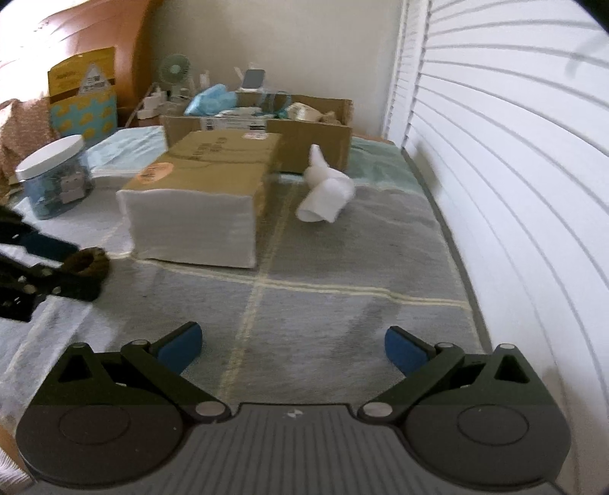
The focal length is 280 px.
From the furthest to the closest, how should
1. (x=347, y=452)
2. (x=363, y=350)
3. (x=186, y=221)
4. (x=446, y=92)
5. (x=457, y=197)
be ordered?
(x=446, y=92), (x=457, y=197), (x=186, y=221), (x=363, y=350), (x=347, y=452)

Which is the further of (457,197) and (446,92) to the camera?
(446,92)

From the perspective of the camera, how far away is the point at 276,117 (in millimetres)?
331

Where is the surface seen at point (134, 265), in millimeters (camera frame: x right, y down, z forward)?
(-120, 3, 190)

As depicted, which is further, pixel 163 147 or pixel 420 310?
pixel 163 147

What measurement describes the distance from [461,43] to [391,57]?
665 mm

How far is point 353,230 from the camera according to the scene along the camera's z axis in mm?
227

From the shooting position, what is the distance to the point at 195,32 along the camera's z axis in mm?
742

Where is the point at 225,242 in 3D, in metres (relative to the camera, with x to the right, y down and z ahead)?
(-0.044, -0.012, 0.179)

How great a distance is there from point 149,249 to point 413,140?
432 mm

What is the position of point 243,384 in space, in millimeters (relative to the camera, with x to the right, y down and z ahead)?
(-26, 62, 133)

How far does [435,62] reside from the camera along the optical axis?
1.012 feet

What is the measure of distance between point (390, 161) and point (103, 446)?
41.9 centimetres

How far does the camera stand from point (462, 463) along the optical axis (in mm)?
34

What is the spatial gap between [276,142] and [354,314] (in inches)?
6.22

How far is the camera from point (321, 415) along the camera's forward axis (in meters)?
0.05

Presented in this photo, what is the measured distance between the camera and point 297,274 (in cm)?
19.5

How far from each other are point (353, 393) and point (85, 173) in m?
0.36

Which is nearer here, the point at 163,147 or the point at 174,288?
the point at 174,288

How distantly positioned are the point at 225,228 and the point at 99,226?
15.8 centimetres

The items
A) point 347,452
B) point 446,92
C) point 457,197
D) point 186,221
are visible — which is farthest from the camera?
point 446,92

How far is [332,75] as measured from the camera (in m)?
0.82

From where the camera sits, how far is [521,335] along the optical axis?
131 mm
